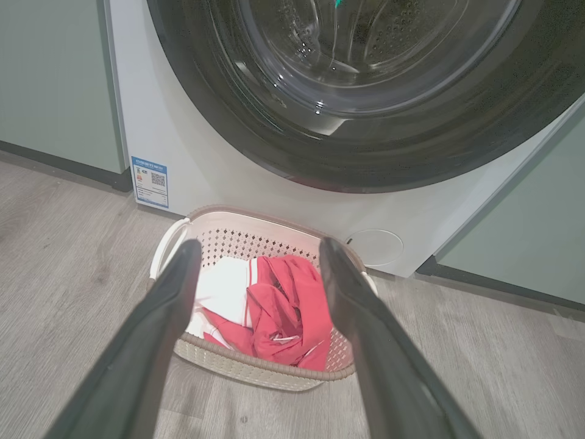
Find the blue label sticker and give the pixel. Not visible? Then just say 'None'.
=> (150, 181)
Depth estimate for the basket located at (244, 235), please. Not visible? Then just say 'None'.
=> about 0.532 metres
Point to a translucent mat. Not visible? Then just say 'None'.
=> None
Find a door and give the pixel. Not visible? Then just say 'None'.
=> (367, 165)
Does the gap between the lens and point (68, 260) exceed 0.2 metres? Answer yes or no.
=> yes
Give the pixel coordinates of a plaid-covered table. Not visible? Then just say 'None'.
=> None
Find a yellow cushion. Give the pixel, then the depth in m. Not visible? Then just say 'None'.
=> None
